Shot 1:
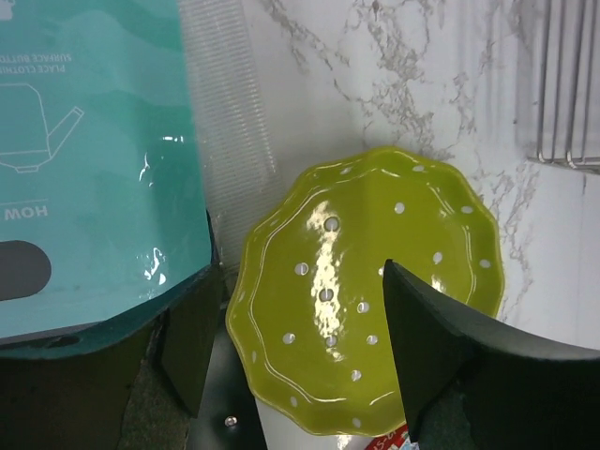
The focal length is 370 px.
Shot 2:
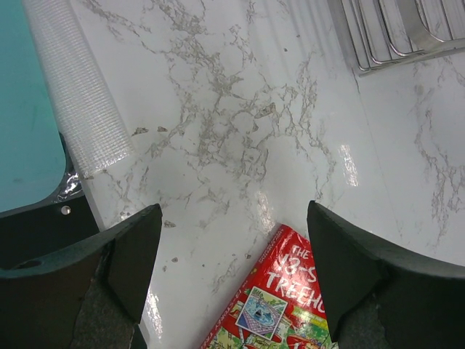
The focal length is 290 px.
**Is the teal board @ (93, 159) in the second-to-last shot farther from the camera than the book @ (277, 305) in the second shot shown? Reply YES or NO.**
NO

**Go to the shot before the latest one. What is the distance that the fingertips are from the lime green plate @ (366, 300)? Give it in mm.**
116 millimetres

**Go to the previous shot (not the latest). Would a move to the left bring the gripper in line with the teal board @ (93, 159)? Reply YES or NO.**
YES

